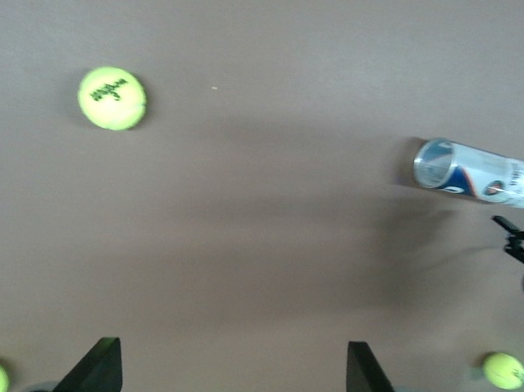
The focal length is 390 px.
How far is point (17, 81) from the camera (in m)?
0.430
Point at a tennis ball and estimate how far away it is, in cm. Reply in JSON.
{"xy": [111, 97], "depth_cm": 40.5}
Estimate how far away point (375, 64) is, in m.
0.535
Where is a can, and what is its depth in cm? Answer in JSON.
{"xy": [448, 166], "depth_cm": 54.5}
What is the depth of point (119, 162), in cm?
48.6
